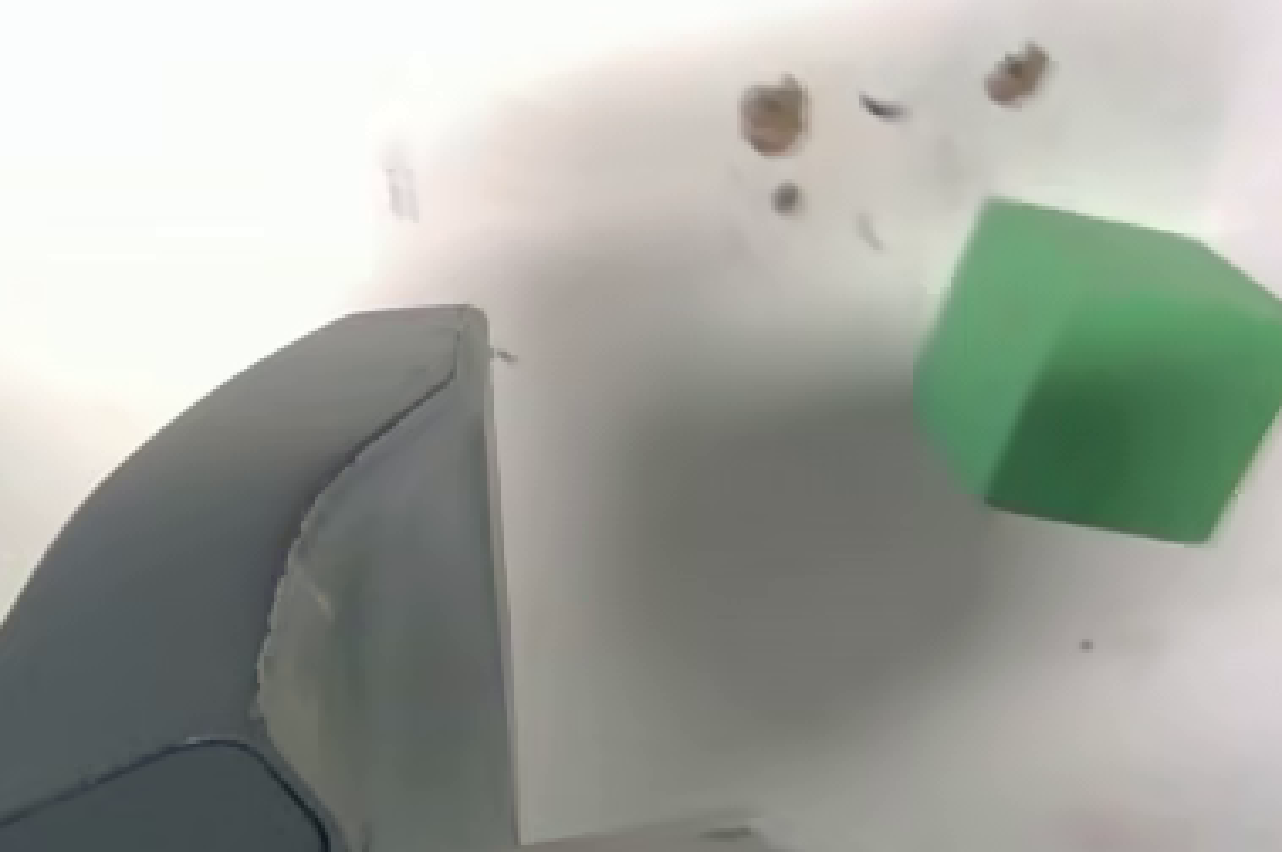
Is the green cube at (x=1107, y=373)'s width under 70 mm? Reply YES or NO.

YES

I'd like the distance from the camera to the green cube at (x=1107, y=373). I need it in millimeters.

194 mm

